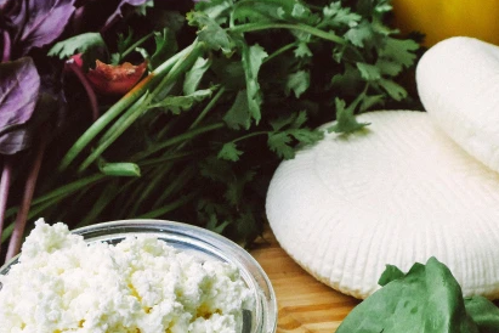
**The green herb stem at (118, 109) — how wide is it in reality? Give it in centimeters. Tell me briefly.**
Maybe 0.6 cm.

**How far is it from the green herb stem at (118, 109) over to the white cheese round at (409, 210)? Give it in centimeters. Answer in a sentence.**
I'd say 13.7 cm.

